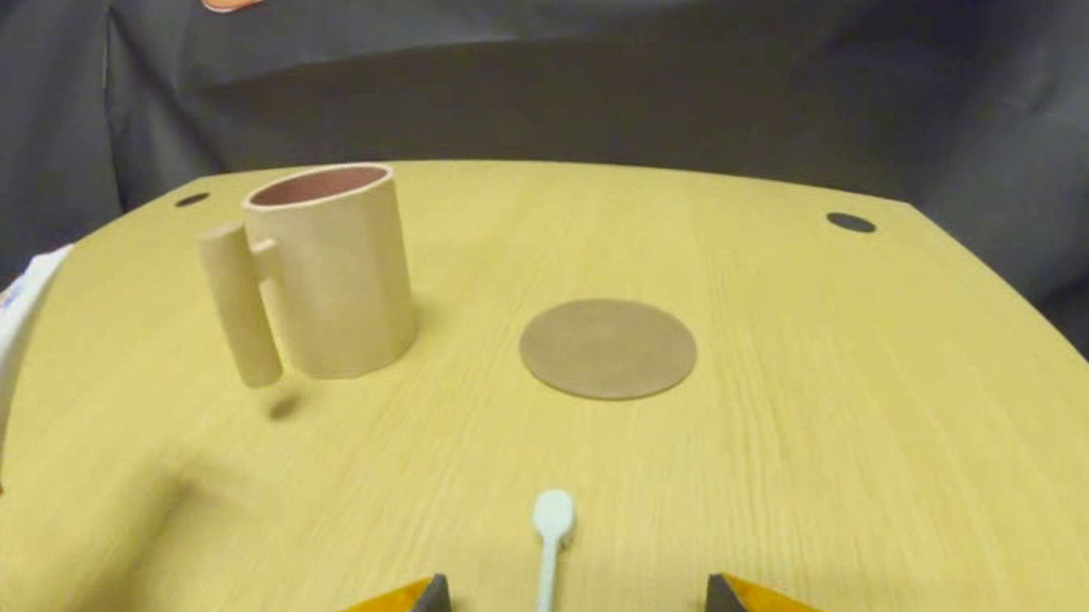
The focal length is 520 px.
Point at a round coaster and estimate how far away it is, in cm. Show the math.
Location: (601, 346)
Edge pixels: (520, 349), (695, 349)
Size in the image = 695 - 520 = 175 px
True size ≈ 9.2 cm
Depth = focal length · true size / size in the image = 520 · 9.2 / 175 = 27.3 cm
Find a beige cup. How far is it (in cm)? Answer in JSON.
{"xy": [312, 245], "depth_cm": 19.4}
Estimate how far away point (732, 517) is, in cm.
17.8
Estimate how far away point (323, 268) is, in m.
0.202
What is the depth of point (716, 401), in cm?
23.7
